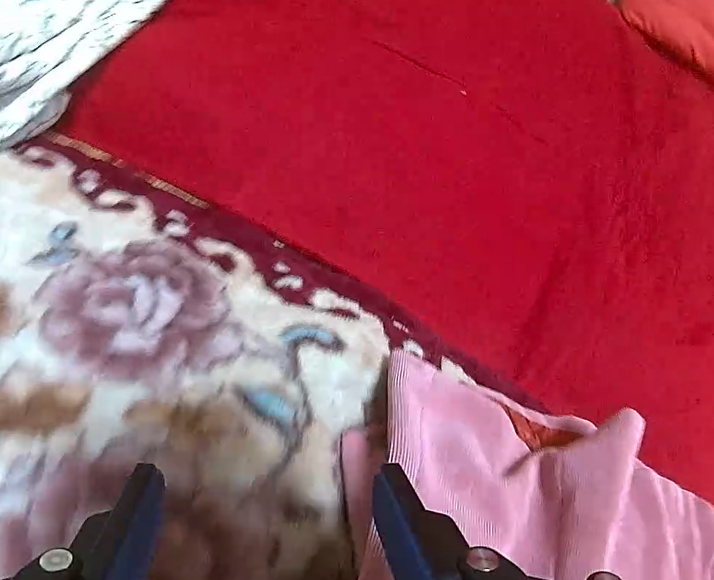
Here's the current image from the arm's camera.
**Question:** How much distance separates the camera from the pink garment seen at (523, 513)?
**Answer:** approximately 21.1cm

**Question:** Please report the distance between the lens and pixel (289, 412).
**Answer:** approximately 22.2cm

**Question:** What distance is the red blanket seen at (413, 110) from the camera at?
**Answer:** approximately 42.8cm

